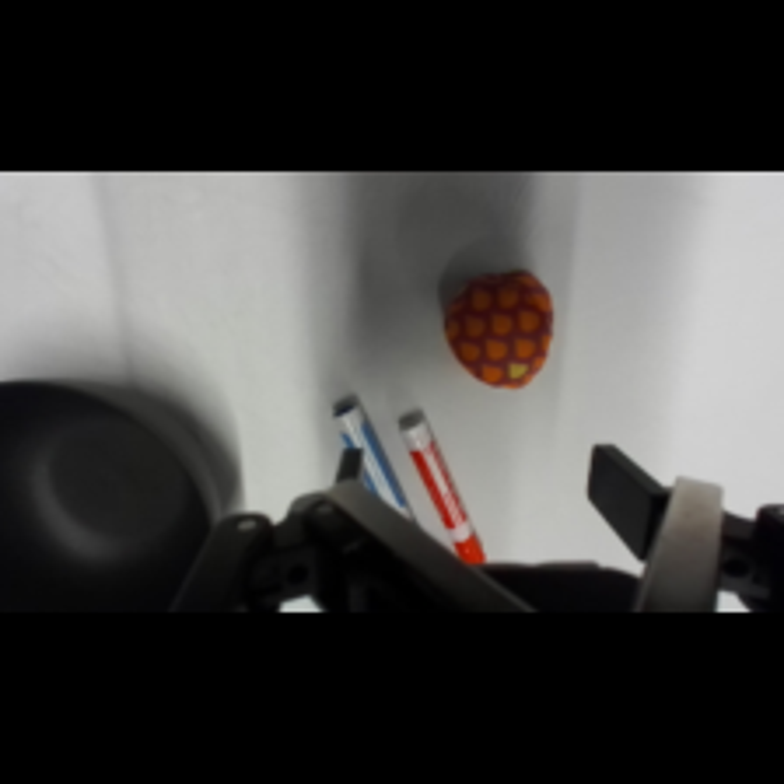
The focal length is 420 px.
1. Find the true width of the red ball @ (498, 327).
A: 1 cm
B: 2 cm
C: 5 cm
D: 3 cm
C
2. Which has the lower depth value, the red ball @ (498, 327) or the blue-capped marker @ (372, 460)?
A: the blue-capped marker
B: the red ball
B
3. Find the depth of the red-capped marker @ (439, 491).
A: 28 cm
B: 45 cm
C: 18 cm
A
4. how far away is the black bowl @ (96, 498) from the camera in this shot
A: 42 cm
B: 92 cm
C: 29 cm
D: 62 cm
C
